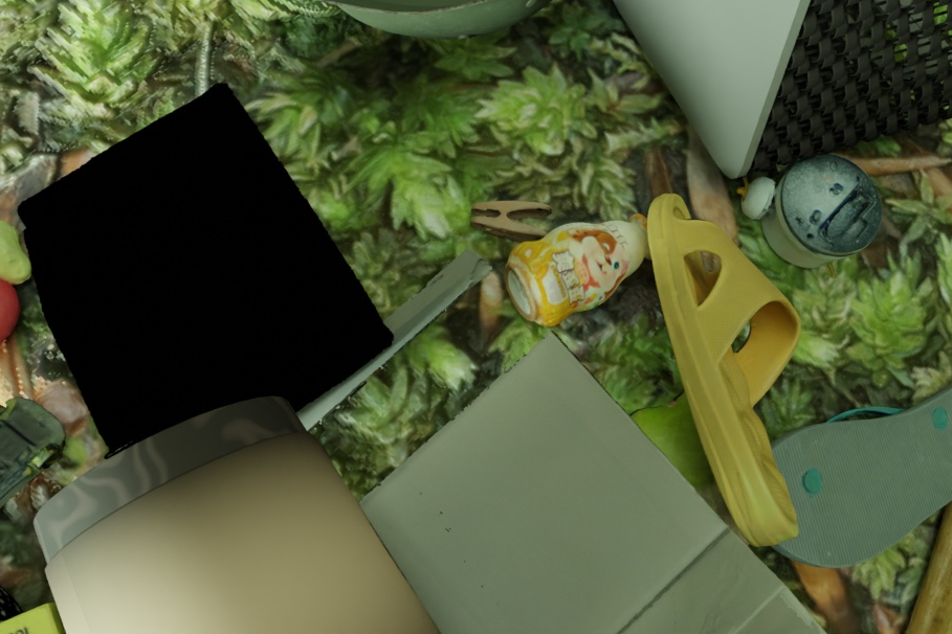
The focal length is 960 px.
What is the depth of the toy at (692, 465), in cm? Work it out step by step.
Edges: (682, 395), (731, 525)
Physical size ≈ 9.7 cm
Apparent size = sqrt((731 - 682)^2 + (525 - 395)^2) = 139 px
Depth = focal length * physical size / apparent size = 960 * 9.7 / 139 = 67.0 cm
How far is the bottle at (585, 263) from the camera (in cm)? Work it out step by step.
Edges: (509, 296), (647, 237)
Physical size ≈ 10.7 cm
Apparent size = sqrt((647 - 509)^2 + (296 - 237)^2) = 150 px
Depth = focal length * physical size / apparent size = 960 * 10.7 / 150 = 68.5 cm
